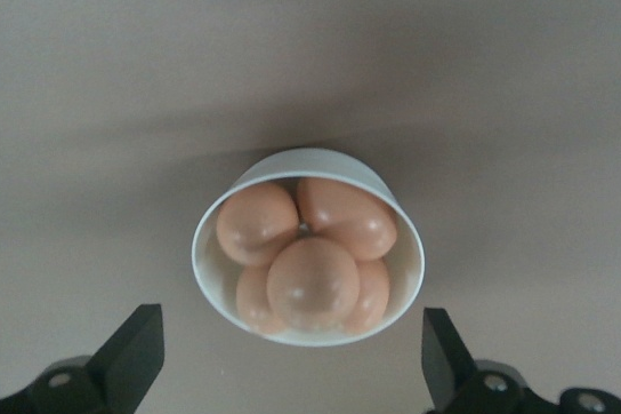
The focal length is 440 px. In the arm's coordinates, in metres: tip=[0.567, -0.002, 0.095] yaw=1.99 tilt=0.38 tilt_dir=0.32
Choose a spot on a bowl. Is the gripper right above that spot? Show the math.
Bowl: pixel (298, 160)
Going straight down, the gripper lands at: (307, 218)
Error right in the picture: about -0.005 m
Error up in the picture: about 0.022 m
Picture right, in the arm's axes = (cos(yaw), sin(yaw)) = (cos(1.99), sin(1.99)) = (-0.407, 0.913)
Picture up, in the arm's axes = (-sin(yaw), cos(yaw)) = (-0.913, -0.407)
Move = error right * picture right + error up * picture up = -0.005 * (-0.407, 0.913) + 0.022 * (-0.913, -0.407) = (-0.018, -0.014) m
New position = tip + move = (0.567, -0.002) + (-0.018, -0.014) = (0.549, -0.016) m
Length of the move = sqrt((-0.018)^2 + (-0.014)^2) = 0.023 m
Lined up (within 0.02 m)? 0.023 >= 0.02, so no
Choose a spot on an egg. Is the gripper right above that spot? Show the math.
Egg: pixel (339, 212)
Going straight down, the gripper lands at: (307, 218)
Error right in the picture: about 0.016 m
Error up in the picture: about 0.004 m
Picture right, in the arm's axes = (cos(yaw), sin(yaw)) = (cos(1.99), sin(1.99)) = (-0.407, 0.913)
Picture up, in the arm's axes = (-sin(yaw), cos(yaw)) = (-0.913, -0.407)
Move = error right * picture right + error up * picture up = 0.016 * (-0.407, 0.913) + 0.004 * (-0.913, -0.407) = (-0.010, 0.013) m
New position = tip + move = (0.567, -0.002) + (-0.010, 0.013) = (0.557, 0.011) m
Length of the move = sqrt((-0.010)^2 + 0.013^2) = 0.016 m
Lined up (within 0.02 m)? 0.016 < 0.02, so yes
